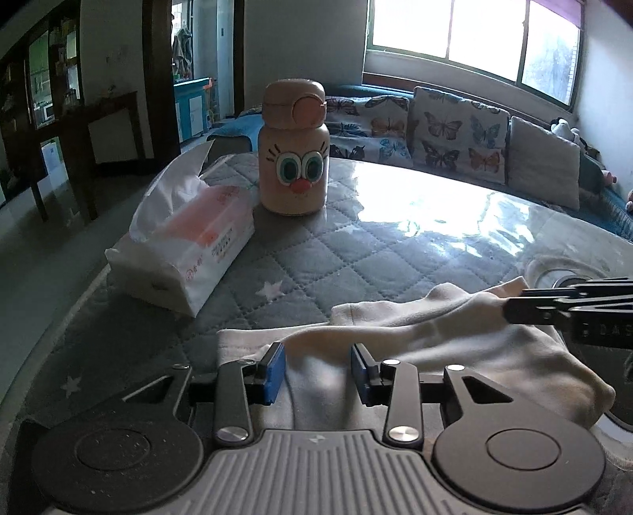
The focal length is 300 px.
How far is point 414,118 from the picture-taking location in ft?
4.736

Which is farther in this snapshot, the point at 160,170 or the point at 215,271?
the point at 160,170

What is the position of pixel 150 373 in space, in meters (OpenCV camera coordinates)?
(-0.118, 0.068, 0.175)

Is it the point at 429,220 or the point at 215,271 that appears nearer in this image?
the point at 215,271

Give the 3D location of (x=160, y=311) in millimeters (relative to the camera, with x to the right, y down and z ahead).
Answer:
(-130, 29, 217)

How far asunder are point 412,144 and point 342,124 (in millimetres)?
422

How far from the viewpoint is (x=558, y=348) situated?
0.550 ft

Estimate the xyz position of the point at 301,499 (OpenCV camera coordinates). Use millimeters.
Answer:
(-3, 40, 41)

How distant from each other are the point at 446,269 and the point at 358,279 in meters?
0.097

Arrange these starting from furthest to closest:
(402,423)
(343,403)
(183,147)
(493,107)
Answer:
(183,147) > (493,107) > (343,403) > (402,423)

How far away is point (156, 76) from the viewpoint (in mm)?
1648

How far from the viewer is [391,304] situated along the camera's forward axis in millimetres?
212

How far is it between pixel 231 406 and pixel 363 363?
5.8 centimetres

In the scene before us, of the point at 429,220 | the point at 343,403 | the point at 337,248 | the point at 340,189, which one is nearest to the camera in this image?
the point at 343,403

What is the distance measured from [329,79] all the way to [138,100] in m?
1.530

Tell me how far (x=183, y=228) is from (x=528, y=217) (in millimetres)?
503

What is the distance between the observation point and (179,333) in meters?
0.203

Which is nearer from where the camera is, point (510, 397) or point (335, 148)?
point (510, 397)

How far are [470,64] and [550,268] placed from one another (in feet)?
8.407

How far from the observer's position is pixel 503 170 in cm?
142.7

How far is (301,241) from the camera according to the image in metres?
0.298

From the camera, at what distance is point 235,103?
1725 millimetres

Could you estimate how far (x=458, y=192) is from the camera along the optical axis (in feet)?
1.411
